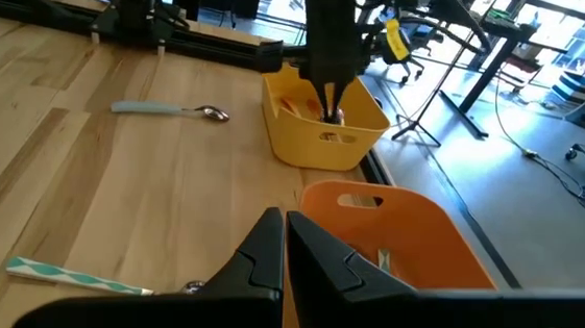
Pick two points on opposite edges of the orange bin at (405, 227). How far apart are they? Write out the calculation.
Physical size ≈ 7.5 cm
Edges: (386, 260), (425, 198)
Size in the image = sqrt((425 - 386)^2 + (260 - 198)^2) = 73 px
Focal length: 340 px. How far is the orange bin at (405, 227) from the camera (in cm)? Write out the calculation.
Depth = focal length * physical size / size in the image = 340 * 7.5 / 73 = 34.9 cm
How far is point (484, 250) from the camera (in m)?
1.718
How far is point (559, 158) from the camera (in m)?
2.750
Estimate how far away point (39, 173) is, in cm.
32.9
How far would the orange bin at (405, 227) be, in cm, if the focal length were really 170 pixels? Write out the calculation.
Depth = focal length * physical size / size in the image = 170 * 7.5 / 73 = 17.5 cm
